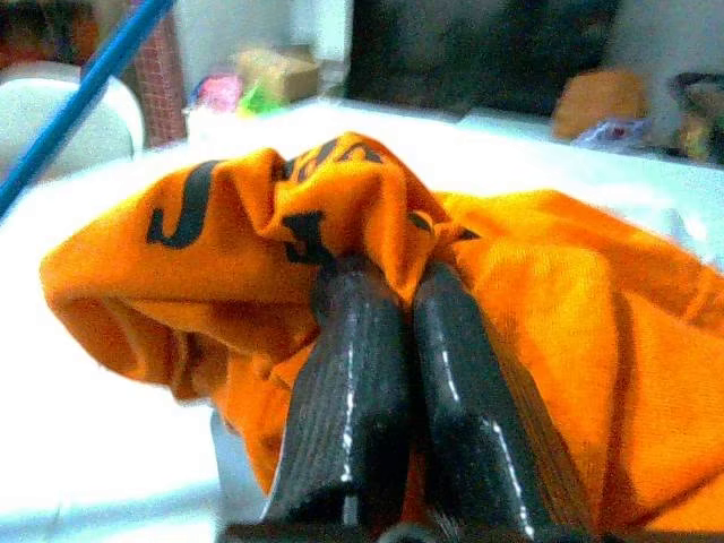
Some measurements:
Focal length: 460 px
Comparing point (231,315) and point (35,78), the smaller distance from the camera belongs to point (231,315).
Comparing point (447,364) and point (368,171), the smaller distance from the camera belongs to point (447,364).
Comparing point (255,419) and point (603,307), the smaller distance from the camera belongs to point (603,307).
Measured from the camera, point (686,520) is 7.2 cm away.
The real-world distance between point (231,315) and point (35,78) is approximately 100.5 cm.
